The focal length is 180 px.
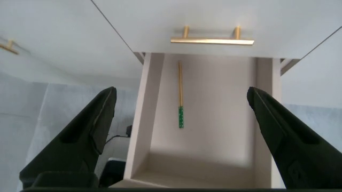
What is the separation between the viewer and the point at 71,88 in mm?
1145

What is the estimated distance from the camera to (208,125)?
0.578 meters

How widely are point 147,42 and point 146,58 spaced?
0.112 m

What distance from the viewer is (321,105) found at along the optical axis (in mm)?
732

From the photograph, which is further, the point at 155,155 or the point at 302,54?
the point at 155,155

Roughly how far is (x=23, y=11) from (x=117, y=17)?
0.620ft

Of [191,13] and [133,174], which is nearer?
[191,13]

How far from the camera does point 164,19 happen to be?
31.4 centimetres

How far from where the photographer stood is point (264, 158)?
451 mm

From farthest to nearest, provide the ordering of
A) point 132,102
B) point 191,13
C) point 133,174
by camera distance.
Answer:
point 132,102 > point 133,174 > point 191,13

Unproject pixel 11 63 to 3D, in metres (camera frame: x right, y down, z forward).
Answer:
(-0.613, -0.125, 0.671)

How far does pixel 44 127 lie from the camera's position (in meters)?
1.140

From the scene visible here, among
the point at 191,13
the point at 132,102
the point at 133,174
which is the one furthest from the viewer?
the point at 132,102

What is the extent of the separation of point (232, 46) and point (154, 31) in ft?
0.557

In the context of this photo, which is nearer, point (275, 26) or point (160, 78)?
point (275, 26)

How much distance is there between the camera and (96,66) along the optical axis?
23.07 inches

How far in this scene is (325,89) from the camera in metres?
0.559

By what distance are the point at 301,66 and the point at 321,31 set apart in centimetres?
14.3

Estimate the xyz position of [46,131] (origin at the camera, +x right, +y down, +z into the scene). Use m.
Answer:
(-0.799, 0.227, 1.134)

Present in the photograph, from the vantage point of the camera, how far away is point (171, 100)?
0.613 meters

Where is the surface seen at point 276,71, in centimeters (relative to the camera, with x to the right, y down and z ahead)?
(27.7, -6.4, 45.5)

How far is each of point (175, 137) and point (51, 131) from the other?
96.3 cm

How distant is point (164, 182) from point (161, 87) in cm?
30.2
